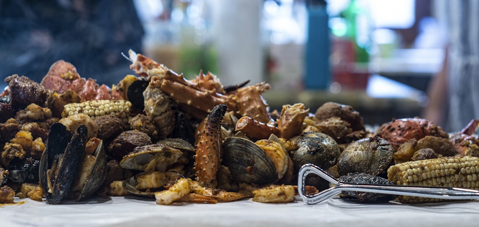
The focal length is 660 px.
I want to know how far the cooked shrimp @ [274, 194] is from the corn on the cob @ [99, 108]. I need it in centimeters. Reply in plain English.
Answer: Looks like 23.0 centimetres.
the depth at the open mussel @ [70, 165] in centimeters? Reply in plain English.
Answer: It's roughly 68.1 centimetres from the lens.
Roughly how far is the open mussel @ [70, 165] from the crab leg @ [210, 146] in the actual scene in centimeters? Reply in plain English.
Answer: approx 14.8 centimetres
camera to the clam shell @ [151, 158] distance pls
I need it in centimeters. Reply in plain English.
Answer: About 71.2 centimetres from the camera.
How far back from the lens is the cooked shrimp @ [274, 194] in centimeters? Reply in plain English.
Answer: It's 69.9 centimetres away.
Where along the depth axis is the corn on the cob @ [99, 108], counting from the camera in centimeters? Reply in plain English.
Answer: It's roughly 76.9 centimetres from the lens.
